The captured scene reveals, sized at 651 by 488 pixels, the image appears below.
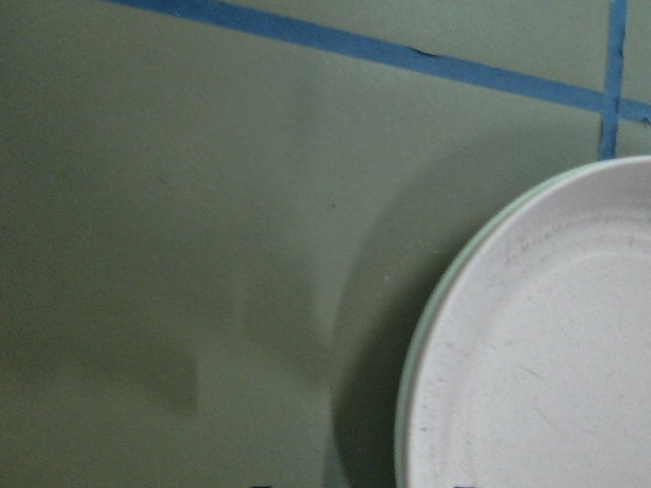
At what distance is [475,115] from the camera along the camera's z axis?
0.719 ft

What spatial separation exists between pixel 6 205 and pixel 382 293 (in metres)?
0.146

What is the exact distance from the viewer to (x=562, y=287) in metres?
0.220

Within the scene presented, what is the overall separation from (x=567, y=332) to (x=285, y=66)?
169 millimetres

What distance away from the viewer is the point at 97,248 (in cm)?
18.3

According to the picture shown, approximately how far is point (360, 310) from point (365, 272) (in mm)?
16

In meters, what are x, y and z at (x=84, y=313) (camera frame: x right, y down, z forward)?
(-0.089, 0.026, 0.181)

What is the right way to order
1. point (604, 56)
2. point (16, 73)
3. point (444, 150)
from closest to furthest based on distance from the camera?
point (16, 73) < point (444, 150) < point (604, 56)

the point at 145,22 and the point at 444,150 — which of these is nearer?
the point at 145,22

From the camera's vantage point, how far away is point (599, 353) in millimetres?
224

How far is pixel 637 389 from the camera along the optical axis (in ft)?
0.748

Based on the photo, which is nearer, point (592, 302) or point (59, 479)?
point (59, 479)

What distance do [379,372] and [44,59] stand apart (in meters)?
0.176

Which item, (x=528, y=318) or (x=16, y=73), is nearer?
(x=16, y=73)

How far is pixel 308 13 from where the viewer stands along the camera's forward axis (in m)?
0.203

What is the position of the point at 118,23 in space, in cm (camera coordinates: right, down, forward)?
(-7.8, -8.3, 18.5)

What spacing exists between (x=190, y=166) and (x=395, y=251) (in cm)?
9.0

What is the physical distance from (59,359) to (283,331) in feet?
0.269

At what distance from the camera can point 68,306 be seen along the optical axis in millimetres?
180

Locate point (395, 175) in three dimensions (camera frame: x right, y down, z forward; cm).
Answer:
(3.0, -2.9, 21.0)

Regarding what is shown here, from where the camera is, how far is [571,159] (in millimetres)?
229

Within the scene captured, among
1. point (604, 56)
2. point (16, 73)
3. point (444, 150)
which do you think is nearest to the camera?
point (16, 73)

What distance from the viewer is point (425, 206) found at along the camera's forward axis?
0.212 metres
